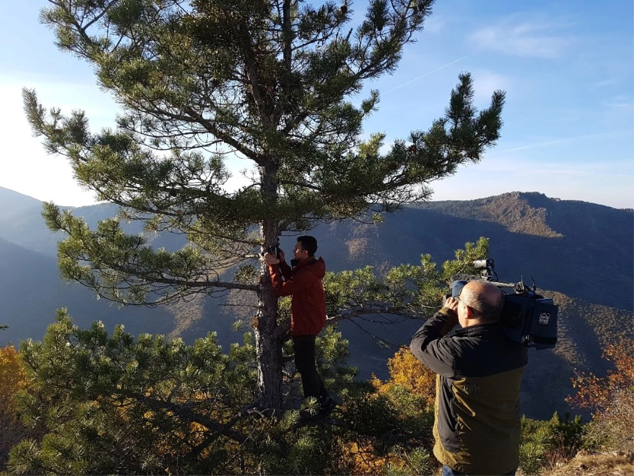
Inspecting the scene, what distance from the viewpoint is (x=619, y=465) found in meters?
4.48

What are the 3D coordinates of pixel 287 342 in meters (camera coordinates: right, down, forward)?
(-0.53, 1.88, 6.73)

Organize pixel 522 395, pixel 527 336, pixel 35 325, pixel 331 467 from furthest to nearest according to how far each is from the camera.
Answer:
1. pixel 35 325
2. pixel 522 395
3. pixel 331 467
4. pixel 527 336

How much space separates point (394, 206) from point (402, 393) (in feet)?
7.96

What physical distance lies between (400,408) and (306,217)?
2.64 meters

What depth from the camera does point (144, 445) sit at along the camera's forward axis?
371 cm

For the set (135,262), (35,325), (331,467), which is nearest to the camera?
(331,467)

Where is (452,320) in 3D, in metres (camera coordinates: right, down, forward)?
(0.92, 0.56, 2.55)

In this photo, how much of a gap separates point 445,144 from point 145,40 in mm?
3560

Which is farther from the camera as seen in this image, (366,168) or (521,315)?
(366,168)

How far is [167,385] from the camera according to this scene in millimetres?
4910

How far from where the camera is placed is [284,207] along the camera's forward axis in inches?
156

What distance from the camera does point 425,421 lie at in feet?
14.1

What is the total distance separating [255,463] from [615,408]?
1013 cm

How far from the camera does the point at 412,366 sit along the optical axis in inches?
963

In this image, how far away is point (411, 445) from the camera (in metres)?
4.09

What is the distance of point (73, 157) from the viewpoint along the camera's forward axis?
3.86 metres

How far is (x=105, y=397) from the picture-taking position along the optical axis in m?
3.88

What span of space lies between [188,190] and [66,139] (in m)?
1.66

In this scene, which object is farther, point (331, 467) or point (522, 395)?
point (522, 395)

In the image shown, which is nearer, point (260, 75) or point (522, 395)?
point (260, 75)

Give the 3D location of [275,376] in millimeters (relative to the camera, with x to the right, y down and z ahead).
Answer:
(-528, 1760, 4785)

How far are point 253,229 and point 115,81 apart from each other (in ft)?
10.0
